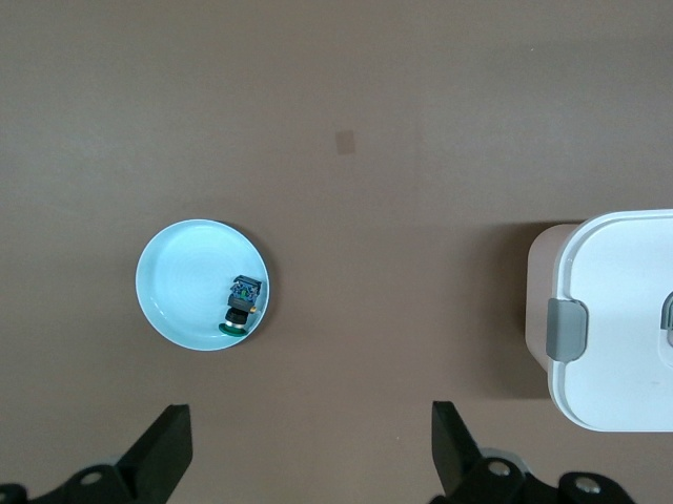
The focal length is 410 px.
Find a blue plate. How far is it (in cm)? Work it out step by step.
Position in the image: (190, 263)
Opposite edges: (136, 285), (268, 285)
Span in pixels = 268 - 136 = 132 px
Physical span ≈ 18.3 cm
Depth = focal length · physical span / span in pixels = 410 · 18.3 / 132 = 56.8 cm
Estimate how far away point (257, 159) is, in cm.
54.4
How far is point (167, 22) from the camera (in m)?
0.521
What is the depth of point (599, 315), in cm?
41.0
